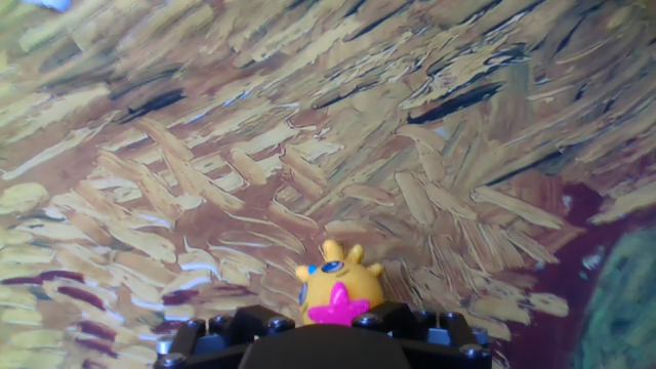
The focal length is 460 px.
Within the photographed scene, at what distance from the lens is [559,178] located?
29.4 cm

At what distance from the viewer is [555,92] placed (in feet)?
0.976

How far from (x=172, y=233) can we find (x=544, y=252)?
0.239m

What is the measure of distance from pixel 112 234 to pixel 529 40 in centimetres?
30.1

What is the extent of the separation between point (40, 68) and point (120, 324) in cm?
18.2

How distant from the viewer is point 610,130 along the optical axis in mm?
294

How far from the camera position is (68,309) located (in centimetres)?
30.7

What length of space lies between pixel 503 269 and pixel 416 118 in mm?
110

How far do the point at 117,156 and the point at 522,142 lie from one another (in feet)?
0.873

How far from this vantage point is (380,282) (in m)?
0.296

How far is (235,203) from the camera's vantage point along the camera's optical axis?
1.002 ft

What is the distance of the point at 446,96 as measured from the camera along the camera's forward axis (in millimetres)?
302

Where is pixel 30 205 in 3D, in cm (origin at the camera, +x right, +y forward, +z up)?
(-20.3, 31.3, -1.7)

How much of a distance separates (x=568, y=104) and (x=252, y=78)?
0.205m

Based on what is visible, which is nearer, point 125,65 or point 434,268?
point 434,268

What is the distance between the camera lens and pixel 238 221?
0.304m

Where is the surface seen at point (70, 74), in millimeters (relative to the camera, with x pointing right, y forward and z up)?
(-178, 317, 72)

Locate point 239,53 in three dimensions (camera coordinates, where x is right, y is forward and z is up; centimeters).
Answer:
(-6.2, 31.2, 8.5)

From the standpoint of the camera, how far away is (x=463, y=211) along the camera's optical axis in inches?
11.66
